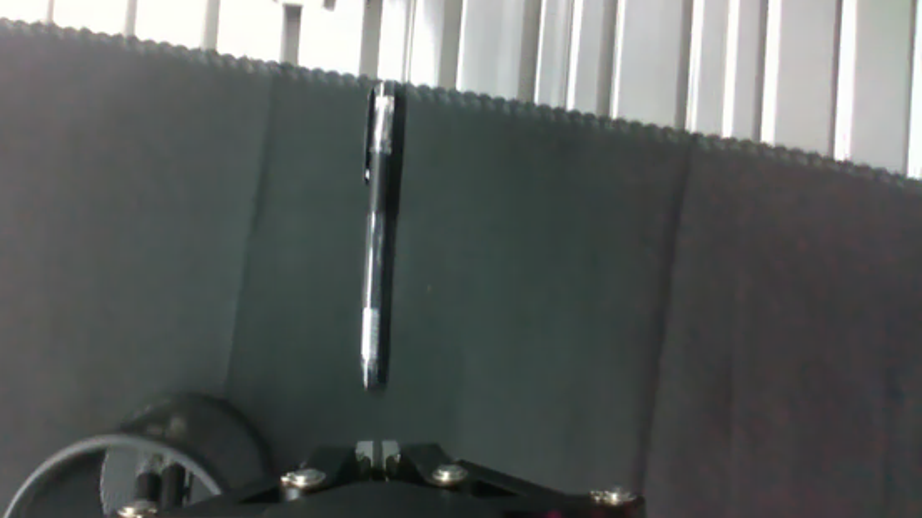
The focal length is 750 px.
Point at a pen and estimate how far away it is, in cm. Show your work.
Position in the image: (381, 101)
Opposite edges: (369, 388), (381, 83)
Span in pixels = sqrt((381 - 369)^2 + (388 - 83)^2) = 305 px
Physical span ≈ 14.9 cm
Depth = focal length * physical span / span in pixels = 750 * 14.9 / 305 = 36.6 cm
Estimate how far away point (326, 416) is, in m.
0.365
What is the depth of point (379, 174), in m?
0.369
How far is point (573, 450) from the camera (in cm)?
36.8
